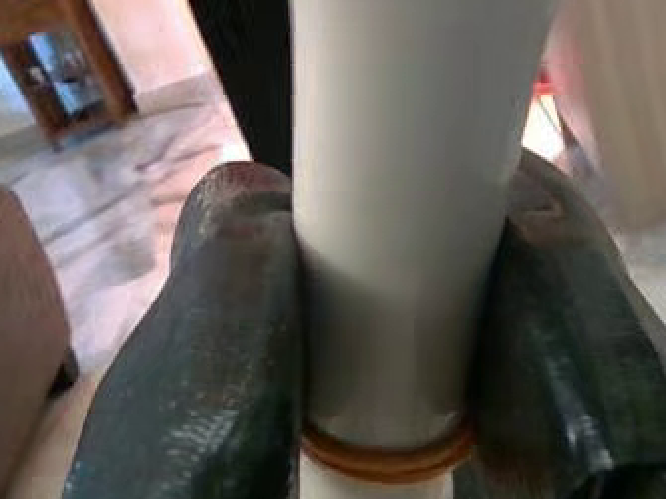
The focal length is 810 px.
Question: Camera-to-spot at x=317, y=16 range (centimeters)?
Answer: It's roughly 6.3 centimetres from the lens.

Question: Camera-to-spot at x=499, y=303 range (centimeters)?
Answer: It's roughly 7.8 centimetres from the lens.

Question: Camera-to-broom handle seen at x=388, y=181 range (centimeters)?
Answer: It's roughly 6.9 centimetres from the lens.

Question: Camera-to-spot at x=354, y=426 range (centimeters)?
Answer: It's roughly 9.0 centimetres from the lens.

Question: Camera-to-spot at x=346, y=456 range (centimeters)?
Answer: It's roughly 9.1 centimetres from the lens.

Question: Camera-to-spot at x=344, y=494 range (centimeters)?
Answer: It's roughly 9.7 centimetres from the lens.

